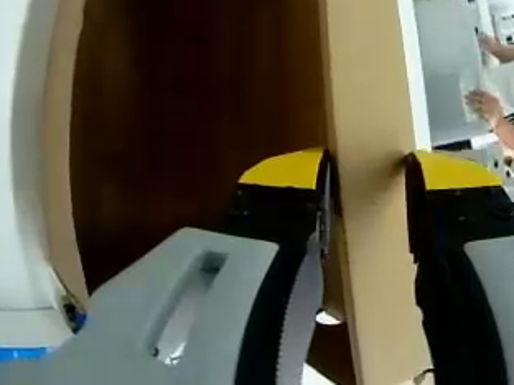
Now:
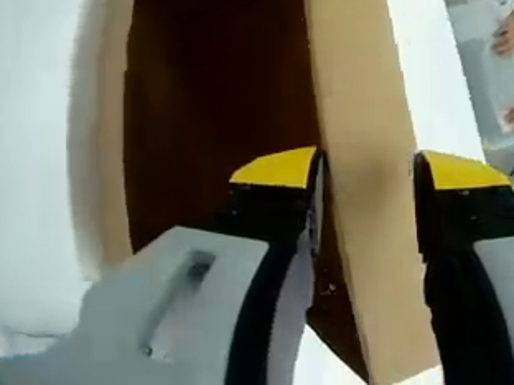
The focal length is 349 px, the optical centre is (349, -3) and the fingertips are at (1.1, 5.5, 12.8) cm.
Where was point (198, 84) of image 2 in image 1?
[154, 57]
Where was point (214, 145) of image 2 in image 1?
[173, 127]
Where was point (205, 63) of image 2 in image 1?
[164, 35]
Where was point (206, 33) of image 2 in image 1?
[170, 3]
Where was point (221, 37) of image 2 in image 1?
[187, 8]
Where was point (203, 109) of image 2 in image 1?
[157, 83]
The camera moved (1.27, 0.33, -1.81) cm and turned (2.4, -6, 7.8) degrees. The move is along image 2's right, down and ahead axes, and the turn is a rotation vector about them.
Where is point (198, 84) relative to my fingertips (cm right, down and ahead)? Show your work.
Same point in image 1: (154, 57)
Lens distortion: too large to triangulate
Depth by eye ≈ 28.0 cm
Right of the camera ≈ -13.3 cm
Down from the camera ≈ 7.7 cm
From the fingertips = (right, down, depth) − fingertips = (-13.3, 7.7, 28.0) − (1.1, 5.5, 12.8) = (-14.4, 2.2, 15.2) cm
Between the fingers? no
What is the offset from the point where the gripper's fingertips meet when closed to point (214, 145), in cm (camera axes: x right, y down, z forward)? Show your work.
Same point in image 1: (173, 127)
Lens distortion: too large to triangulate
Depth by eye ≈ 25.7 cm
Right of the camera ≈ -11.3 cm
Down from the camera ≈ 12.4 cm
From the fingertips = (right, down, depth) − fingertips = (-11.3, 12.4, 25.7) − (1.1, 5.5, 12.8) = (-12.4, 6.9, 12.9) cm
Between the fingers? no
